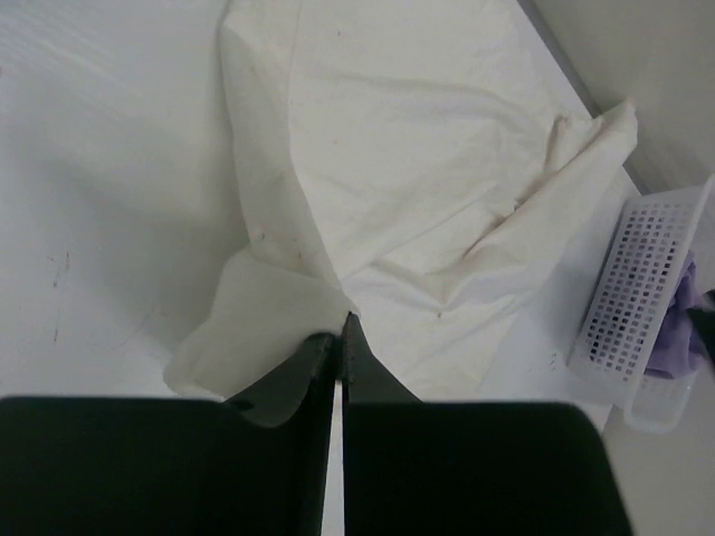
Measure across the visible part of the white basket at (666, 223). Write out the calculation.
True size ≈ 29.8 cm
Edge pixels: (619, 406), (692, 188)
Size in the image = √((692 − 619)² + (406 − 188)²) = 230 px
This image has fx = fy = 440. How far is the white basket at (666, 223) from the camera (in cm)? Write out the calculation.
Depth = focal length × true size ÷ size in the image = 440 × 29.8 ÷ 230 = 57.0 cm
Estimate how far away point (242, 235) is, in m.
0.297
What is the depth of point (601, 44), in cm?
45.7
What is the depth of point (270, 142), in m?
0.268
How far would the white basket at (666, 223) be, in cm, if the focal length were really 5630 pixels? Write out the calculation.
Depth = focal length × true size ÷ size in the image = 5630 × 29.8 ÷ 230 = 729.5 cm
